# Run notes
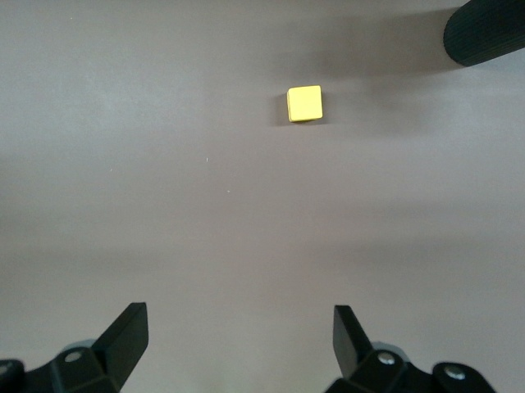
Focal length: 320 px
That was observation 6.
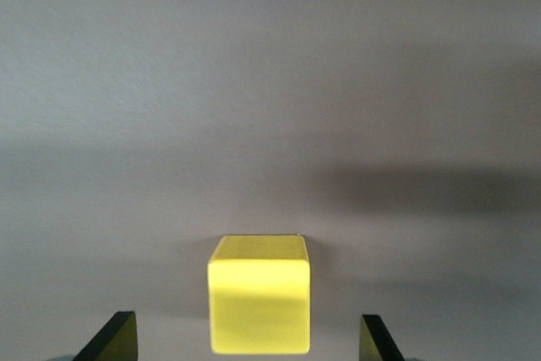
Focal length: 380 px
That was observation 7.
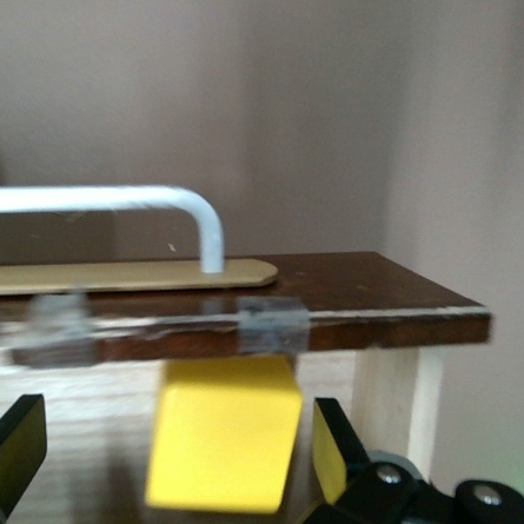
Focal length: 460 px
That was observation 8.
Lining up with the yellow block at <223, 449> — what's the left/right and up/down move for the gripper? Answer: 14 mm to the right; 16 mm down.
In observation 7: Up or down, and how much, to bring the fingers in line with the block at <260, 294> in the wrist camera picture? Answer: 6 mm up.
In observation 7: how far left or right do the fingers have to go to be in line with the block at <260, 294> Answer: 3 mm to the right.
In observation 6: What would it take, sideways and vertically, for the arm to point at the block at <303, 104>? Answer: 75 mm to the right; 165 mm up.
